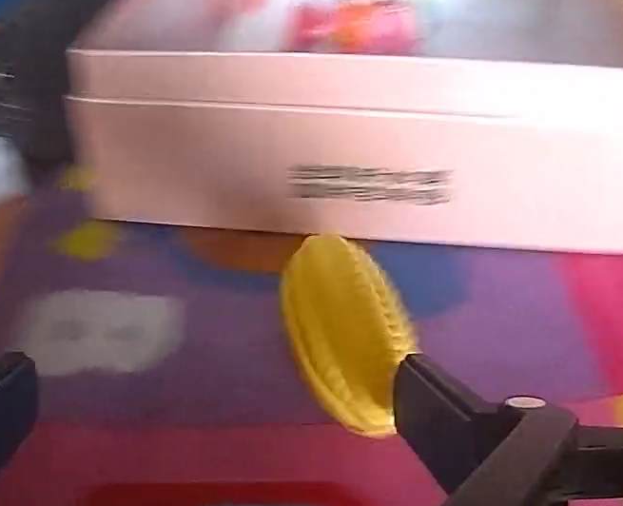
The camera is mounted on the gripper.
From where this photo was taken, how far away is point [484, 482]? Tell me briefly.
3.0 inches from the camera.
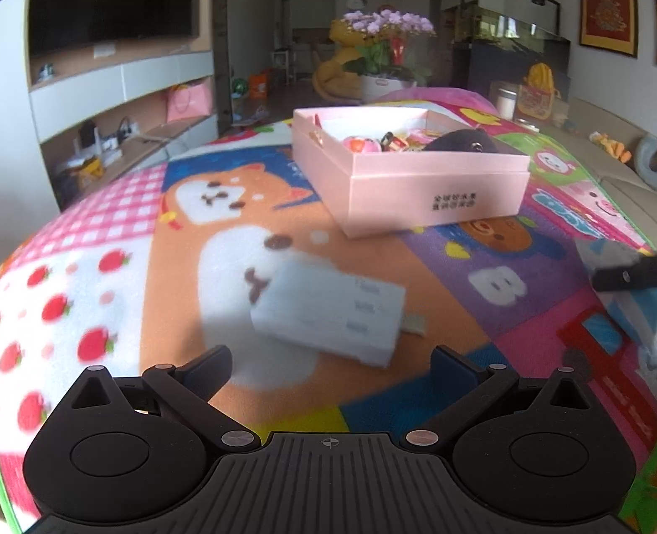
From where this photo was taken, how far away is point [271, 289]? Tell me briefly.
7.0 inches from the camera.
